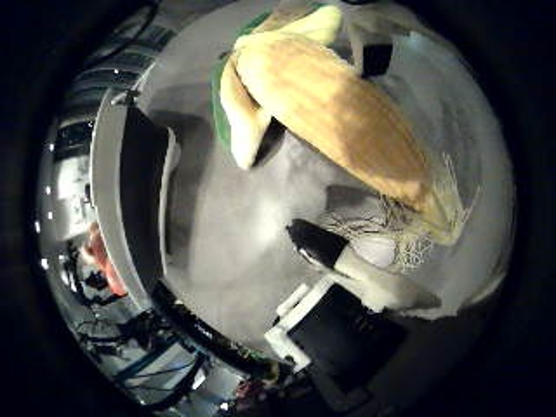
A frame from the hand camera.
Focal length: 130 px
Q: Find out if the point at (266, 259) is farther than 57mm from the camera
[A] Yes
[B] No
A: A
Q: I want to know how far the point at (198, 179) is from the camera.
[A] 109mm
[B] 155mm
A: B
Q: What is the distance between the point at (268, 178) and the point at (266, 259), measured point to point?
[A] 188mm
[B] 89mm
A: B
Q: what is distance between the point at (188, 119) and the point at (198, 179)
[A] 50mm
[B] 96mm
A: B
Q: What is the distance between the camera and the point at (218, 186)?
[A] 95mm
[B] 146mm
A: B
Q: Is it more than 320mm from the camera to the point at (162, 212)?
[A] No
[B] Yes
A: A
